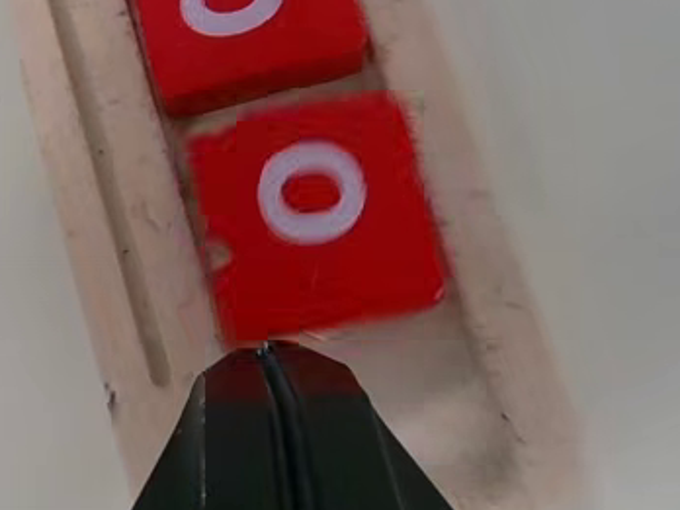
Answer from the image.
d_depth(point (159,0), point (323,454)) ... 4.6 centimetres
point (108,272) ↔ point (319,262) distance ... 3.0 centimetres
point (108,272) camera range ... 10.7 centimetres
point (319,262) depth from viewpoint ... 10.4 centimetres
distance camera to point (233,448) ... 6.8 centimetres
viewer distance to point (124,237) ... 10.9 centimetres
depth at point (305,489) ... 6.4 centimetres
